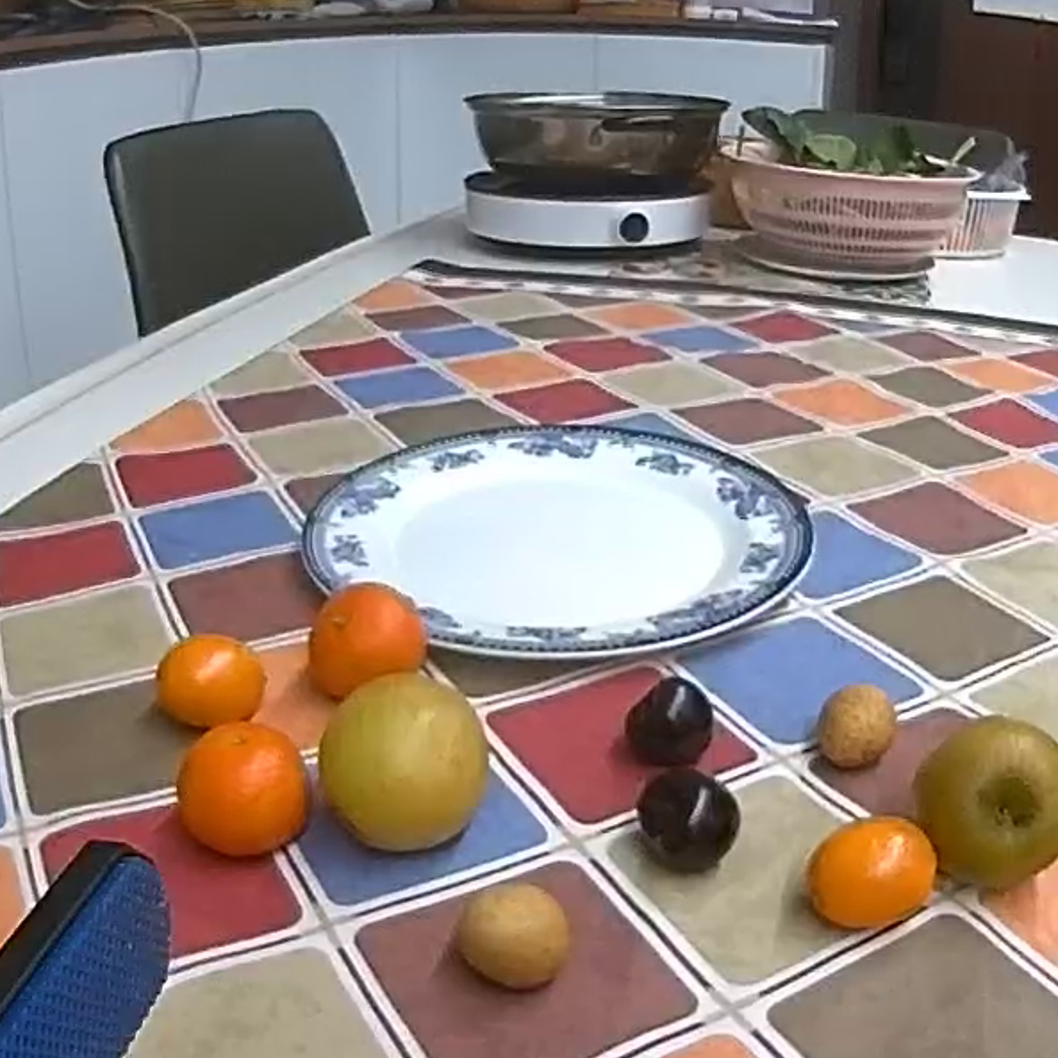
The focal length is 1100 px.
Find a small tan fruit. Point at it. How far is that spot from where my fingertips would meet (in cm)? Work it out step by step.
Where the fingertips would meet: pixel (629, 827), depth ≈ 12.9 cm
Small tan fruit: pixel (509, 932), depth ≈ 25.1 cm
Ahead = object depth - fingertip depth = 25.1 - 12.9 = 12.2 cm
Right of the fingertips ≈ -2.8 cm
Down from the fingertips ≈ 6.2 cm
Total distance = sqrt(ahead^2 + right^2 + down^2) = sqrt(12.2^2 + (-2.8)^2 + 6.2^2) = 14.0 cm
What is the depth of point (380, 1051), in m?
0.238
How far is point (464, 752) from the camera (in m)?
0.297
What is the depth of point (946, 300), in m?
0.937
